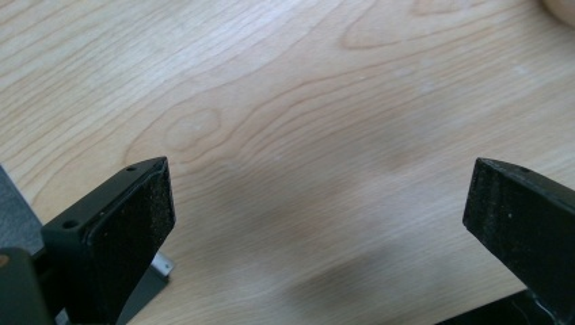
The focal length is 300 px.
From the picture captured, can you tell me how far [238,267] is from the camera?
139mm

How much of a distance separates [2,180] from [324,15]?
0.537 feet

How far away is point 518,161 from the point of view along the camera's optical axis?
12.0 centimetres

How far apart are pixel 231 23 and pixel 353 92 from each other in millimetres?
55

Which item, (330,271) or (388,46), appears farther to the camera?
(330,271)

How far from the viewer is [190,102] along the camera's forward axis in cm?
12.2

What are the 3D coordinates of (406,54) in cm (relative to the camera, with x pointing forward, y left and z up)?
(11.2, -4.5, 4.1)

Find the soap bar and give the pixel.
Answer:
(560, 7)

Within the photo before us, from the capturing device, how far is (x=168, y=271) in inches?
5.55

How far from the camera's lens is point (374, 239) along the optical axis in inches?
5.16

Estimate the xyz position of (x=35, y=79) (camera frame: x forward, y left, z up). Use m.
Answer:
(0.123, 0.106, 0.035)

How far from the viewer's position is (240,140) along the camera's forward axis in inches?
4.90

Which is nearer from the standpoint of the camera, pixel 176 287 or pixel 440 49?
pixel 440 49

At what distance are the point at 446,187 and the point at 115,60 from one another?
0.482 feet

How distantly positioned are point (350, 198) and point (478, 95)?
0.212 feet

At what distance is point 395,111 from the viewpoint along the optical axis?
0.118 meters

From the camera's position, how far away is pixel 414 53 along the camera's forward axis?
4.41 inches

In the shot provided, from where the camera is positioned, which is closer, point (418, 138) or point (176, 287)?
point (418, 138)
